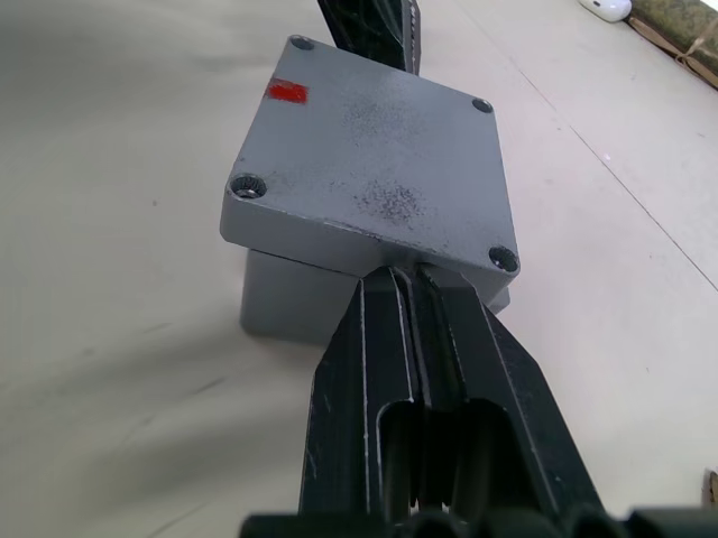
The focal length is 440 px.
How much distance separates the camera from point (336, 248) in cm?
9.8

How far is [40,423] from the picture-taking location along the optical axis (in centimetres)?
9.4

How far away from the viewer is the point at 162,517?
9.1 centimetres

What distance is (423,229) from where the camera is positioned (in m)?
0.10

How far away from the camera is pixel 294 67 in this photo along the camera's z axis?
124mm

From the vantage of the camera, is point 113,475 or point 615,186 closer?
point 113,475

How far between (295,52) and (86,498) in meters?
0.12

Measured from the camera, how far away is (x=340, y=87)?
12.6 cm

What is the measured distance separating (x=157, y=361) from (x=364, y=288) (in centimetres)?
5.9

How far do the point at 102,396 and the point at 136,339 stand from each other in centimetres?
1.6

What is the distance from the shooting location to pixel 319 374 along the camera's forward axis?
2.75 inches

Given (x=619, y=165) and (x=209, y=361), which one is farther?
(x=619, y=165)

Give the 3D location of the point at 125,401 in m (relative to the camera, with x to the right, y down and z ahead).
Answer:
(-0.055, 0.032, 0.102)

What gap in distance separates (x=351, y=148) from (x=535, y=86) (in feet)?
0.77

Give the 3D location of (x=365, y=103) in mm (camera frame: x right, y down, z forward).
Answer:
(1, -46, 125)

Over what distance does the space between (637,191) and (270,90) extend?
226mm

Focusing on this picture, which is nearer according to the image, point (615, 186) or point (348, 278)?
point (348, 278)

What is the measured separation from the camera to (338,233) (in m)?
0.09

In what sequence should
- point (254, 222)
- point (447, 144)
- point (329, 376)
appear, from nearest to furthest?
1. point (329, 376)
2. point (254, 222)
3. point (447, 144)

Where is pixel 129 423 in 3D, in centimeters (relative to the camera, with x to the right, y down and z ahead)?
(-5.3, 3.6, 10.0)

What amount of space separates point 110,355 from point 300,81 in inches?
3.43

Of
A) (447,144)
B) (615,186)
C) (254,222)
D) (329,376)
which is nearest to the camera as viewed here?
(329,376)

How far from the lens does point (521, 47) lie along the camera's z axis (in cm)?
32.5
